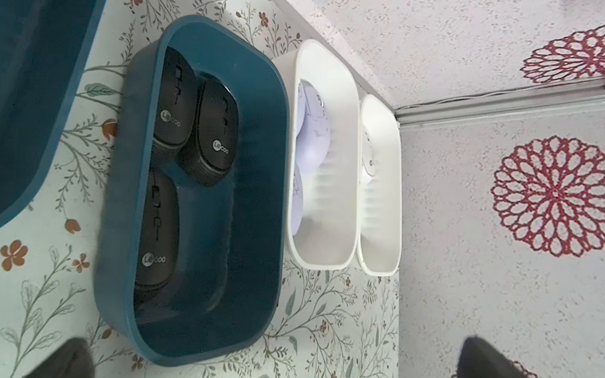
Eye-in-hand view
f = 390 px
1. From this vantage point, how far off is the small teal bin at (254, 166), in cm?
About 40.5 cm.
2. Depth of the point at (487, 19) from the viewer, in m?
About 0.579 m.
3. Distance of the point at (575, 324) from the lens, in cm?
About 72.8 cm.
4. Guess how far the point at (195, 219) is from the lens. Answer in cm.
About 36.6 cm.
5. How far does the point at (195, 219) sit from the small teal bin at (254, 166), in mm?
About 80 mm.
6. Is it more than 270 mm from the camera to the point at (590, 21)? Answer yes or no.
Yes.
